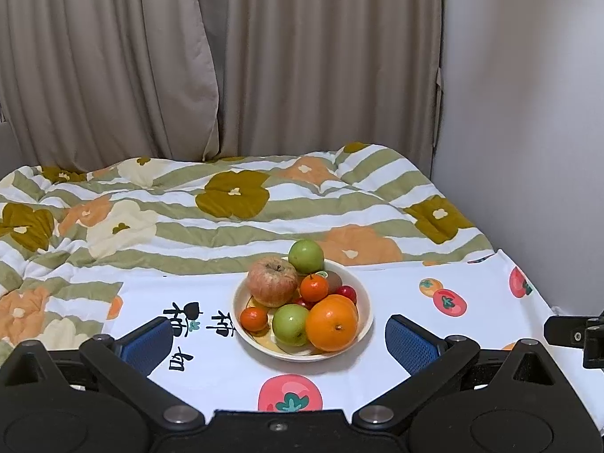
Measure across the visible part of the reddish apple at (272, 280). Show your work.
True size ≈ 7.1 cm
Edge pixels: (250, 293), (295, 269)
Apparent size = √((295 - 250)² + (293 - 269)²) = 51 px
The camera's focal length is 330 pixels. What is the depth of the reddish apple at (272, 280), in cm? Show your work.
Distance = focal length × true size / apparent size = 330 × 7.1 / 51 = 45.9 cm
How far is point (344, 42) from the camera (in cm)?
121.8
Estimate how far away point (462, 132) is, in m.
1.22
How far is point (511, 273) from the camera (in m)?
0.50
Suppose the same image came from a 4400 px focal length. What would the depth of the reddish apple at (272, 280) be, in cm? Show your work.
Distance = focal length × true size / apparent size = 4400 × 7.1 / 51 = 612.5 cm
